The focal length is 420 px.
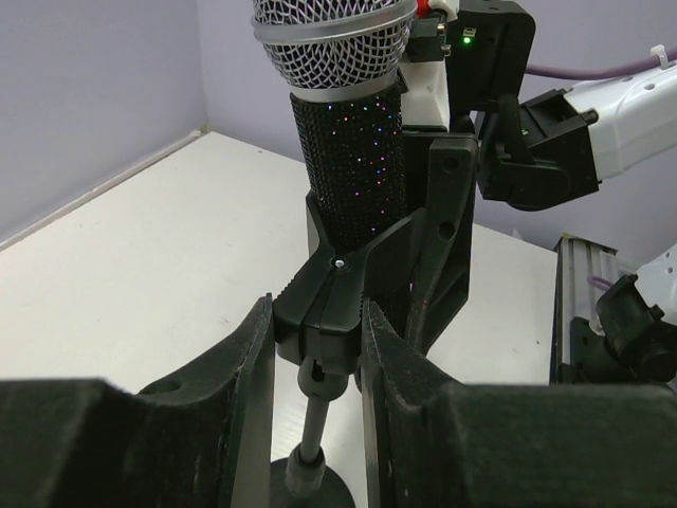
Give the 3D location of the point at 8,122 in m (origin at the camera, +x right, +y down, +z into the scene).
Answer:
(-0.418, -0.172, 0.516)

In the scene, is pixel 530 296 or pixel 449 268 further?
pixel 530 296

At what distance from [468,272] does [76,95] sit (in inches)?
24.26

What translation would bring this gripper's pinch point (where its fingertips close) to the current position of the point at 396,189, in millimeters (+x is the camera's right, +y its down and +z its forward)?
(28, -46, 17)

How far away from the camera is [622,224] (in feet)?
2.236

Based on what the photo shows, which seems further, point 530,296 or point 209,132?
point 209,132

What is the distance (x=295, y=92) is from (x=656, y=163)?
26.72 inches

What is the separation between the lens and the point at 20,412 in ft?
0.107

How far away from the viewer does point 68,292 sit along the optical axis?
50.5 cm

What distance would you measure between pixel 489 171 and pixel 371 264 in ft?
0.546

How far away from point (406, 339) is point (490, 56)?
0.177 metres

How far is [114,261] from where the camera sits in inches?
21.76

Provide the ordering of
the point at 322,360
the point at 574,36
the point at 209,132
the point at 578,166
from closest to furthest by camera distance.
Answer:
the point at 322,360 < the point at 578,166 < the point at 574,36 < the point at 209,132

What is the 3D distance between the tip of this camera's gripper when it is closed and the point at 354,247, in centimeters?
3.4

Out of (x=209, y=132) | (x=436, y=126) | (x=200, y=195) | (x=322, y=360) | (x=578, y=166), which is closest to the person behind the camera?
(x=322, y=360)

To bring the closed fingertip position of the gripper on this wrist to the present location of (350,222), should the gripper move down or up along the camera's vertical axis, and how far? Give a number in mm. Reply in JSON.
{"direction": "up", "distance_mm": 33}

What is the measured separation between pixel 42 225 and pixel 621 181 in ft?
2.860

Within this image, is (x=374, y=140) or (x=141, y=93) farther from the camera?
(x=141, y=93)

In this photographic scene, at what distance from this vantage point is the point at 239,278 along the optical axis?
22.03 inches

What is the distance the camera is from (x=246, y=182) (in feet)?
2.409

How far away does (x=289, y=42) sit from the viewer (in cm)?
12.6

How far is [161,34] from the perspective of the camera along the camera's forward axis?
2.244 ft

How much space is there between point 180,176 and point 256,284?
29.5cm

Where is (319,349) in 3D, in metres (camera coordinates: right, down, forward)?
(-0.007, 0.030, 0.139)

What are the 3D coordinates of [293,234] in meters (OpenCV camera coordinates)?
(-0.074, -0.038, 0.643)

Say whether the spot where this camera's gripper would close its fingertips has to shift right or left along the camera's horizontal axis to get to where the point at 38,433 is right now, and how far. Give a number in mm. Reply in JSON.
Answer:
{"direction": "left", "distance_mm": 18}

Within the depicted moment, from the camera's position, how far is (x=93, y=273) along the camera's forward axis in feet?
1.751
